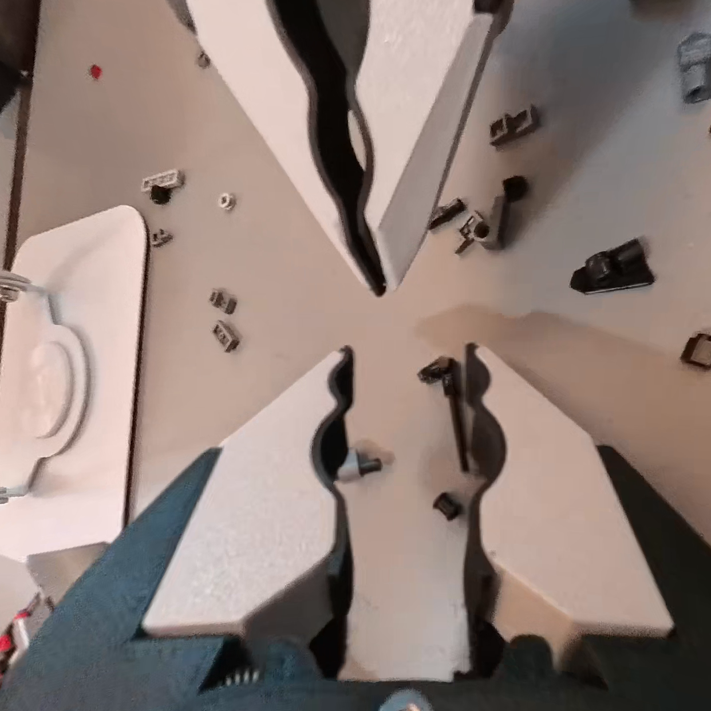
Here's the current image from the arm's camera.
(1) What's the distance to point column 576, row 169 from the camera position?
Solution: Maybe 0.153 m.
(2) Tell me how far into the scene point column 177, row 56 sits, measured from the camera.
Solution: Somewhere near 0.307 m.
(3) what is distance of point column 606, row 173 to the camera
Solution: 0.147 m from the camera.
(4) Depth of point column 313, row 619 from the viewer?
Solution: About 0.069 m from the camera.
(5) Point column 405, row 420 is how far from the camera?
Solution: The camera is 0.176 m from point column 405, row 420.
